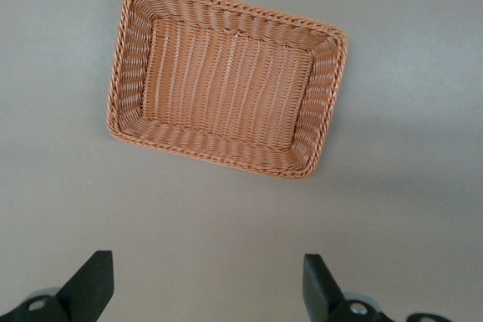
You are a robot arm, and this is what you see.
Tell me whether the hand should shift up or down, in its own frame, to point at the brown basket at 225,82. Up
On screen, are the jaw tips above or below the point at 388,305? Above
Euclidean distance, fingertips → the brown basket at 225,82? About 42.8 cm
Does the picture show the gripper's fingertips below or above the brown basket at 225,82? Below
